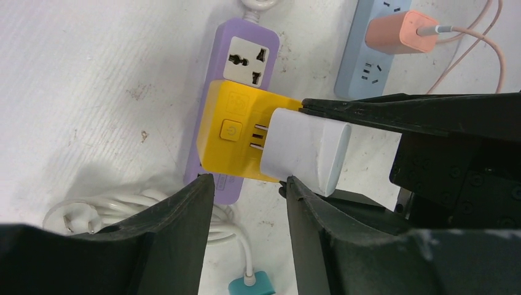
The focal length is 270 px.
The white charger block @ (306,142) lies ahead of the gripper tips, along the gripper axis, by 1.4cm.
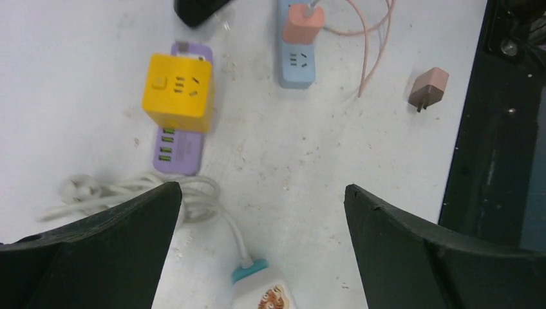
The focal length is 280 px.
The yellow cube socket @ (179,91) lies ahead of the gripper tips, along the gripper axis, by 13.5cm.
